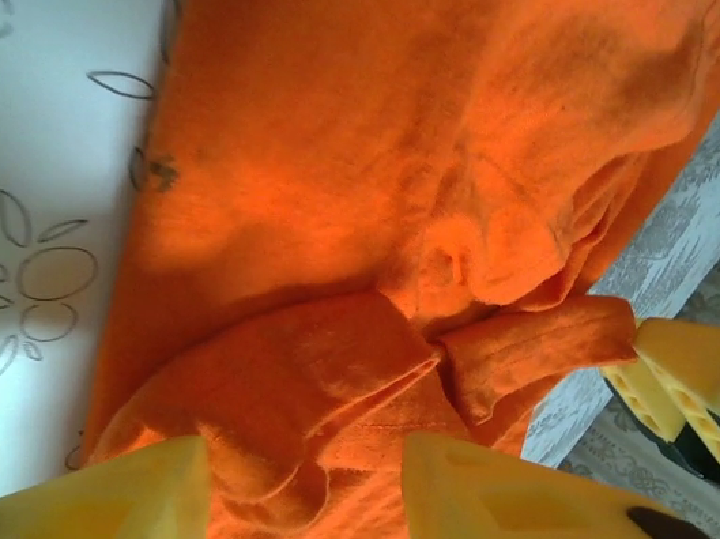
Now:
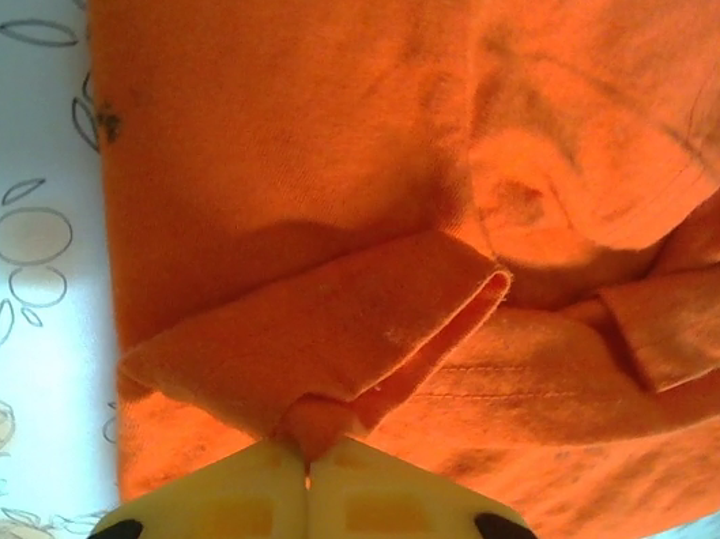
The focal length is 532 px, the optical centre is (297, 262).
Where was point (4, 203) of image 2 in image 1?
[41, 241]
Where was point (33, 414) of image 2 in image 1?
[4, 446]
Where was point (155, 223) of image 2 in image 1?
[180, 269]
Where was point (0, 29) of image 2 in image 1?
[89, 75]
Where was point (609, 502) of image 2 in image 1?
hidden
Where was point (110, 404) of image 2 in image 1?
[80, 433]
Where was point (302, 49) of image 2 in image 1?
[337, 131]
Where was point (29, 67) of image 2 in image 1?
[105, 114]
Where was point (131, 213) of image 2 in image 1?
[160, 257]
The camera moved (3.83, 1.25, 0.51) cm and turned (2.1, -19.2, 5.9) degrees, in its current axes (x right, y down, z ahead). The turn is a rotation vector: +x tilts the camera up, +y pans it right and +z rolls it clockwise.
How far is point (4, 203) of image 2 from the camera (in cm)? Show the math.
Same point in image 1: (41, 241)
Lens distortion: small
With the camera's turn undone = (41, 241) rotated by (-2.1, 19.2, -5.9) degrees = (236, 277)
Shift in x = 236 - 4 = 232 px
Pixels from centre = 236 - 297 = -61 px
Depth = (focal length * move right - pixels from centre * move ahead) / shift = (532 * 3.83 - (-61) * 0.51) / 232 = (2037.56 - (-31.11)) / 232 = 2068.67 / 232 = 8.9 cm
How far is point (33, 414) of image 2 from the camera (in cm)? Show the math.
Same point in image 1: (4, 446)
Lens distortion: small
With the camera's turn undone = (4, 446) rotated by (-2.1, 19.2, -5.9) degrees = (223, 465)
Shift in x = 223 - 33 = 190 px
Pixels from centre = 223 - 297 = -74 px
Depth = (focal length * move right - pixels from centre * move ahead) / shift = (532 * 3.83 - (-74) * 0.51) / 190 = (2037.56 - (-37.74)) / 190 = 2075.3 / 190 = 10.9 cm
